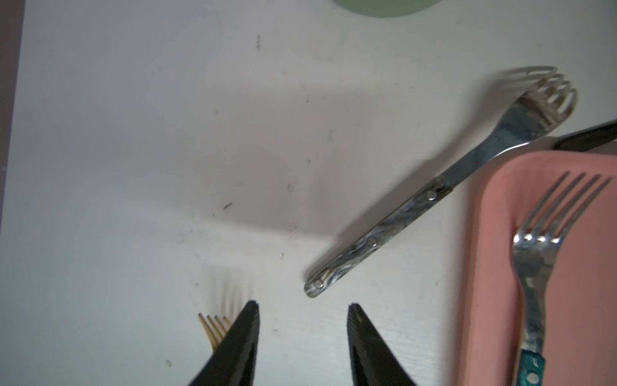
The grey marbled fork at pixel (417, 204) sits 3.6 inches from the gripper's fingertips.
